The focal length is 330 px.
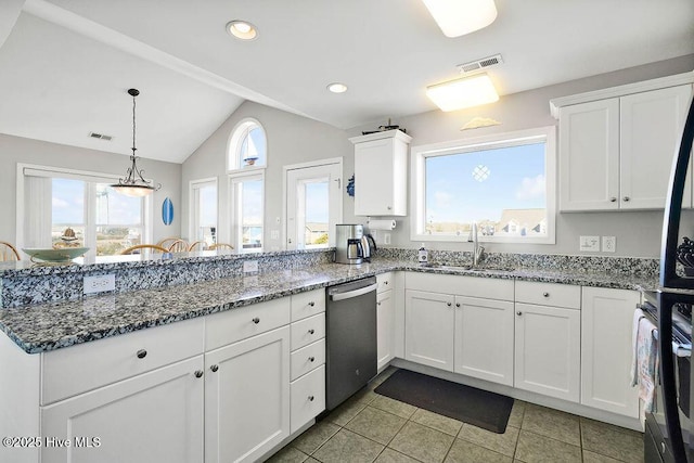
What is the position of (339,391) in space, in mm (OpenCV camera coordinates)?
(-46, 1058, 2148)

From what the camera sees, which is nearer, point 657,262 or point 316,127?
point 657,262

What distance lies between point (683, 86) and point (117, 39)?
459cm

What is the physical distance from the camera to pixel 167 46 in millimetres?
2096

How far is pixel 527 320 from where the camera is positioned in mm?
2299

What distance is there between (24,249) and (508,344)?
9.30 ft

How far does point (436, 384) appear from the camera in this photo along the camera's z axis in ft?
8.65

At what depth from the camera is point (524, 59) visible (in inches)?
89.3

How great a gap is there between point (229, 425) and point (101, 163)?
5284 mm

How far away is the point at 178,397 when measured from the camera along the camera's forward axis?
129 centimetres

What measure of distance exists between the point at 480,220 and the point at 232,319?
8.10ft

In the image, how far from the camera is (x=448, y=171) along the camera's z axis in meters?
3.32

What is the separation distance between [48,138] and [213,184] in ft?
7.13

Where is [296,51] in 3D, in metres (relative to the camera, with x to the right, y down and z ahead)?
(-0.34, -1.20, 2.17)

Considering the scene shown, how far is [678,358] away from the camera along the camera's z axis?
89 cm

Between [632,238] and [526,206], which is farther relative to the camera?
[526,206]

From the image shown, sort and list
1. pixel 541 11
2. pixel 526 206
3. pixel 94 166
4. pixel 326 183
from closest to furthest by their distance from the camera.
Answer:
pixel 541 11, pixel 526 206, pixel 326 183, pixel 94 166

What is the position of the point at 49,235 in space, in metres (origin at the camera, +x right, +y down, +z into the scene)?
(-4.21, 0.06, 4.61)

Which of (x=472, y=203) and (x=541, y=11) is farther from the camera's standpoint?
(x=472, y=203)

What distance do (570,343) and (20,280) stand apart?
9.82ft

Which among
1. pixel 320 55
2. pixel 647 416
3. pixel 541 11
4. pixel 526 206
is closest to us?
pixel 647 416

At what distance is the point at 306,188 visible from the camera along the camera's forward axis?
4.37 metres

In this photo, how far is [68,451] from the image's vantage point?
1.01 metres
